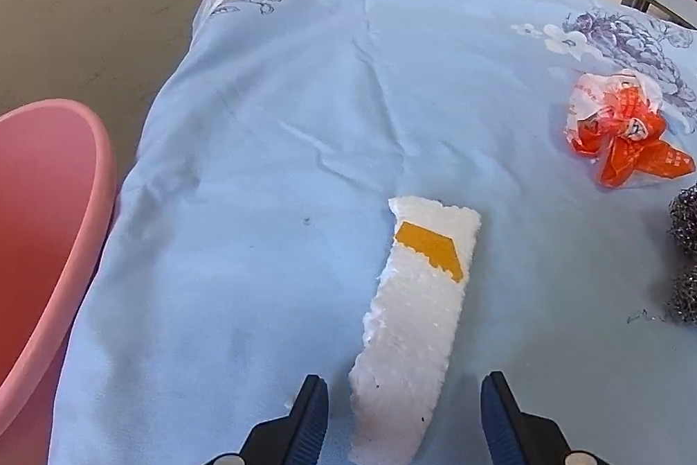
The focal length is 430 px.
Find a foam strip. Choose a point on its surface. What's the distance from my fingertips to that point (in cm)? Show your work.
Where the fingertips would meet: at (406, 388), depth ≈ 13.1 cm
Foam strip: at (411, 324), depth ≈ 13.0 cm
Forward = object depth - fingertip depth = 13.0 - 13.1 = -0.1 cm
Right of the fingertips ≈ 0.1 cm
Down from the fingertips ≈ -2.0 cm
Distance = √(forward² + right² + down²) = √((-0.1)² + 0.1² + (-2.0)²) = 2.0 cm
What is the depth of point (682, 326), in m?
0.16
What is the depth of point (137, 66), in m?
0.49
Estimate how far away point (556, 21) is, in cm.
27.6
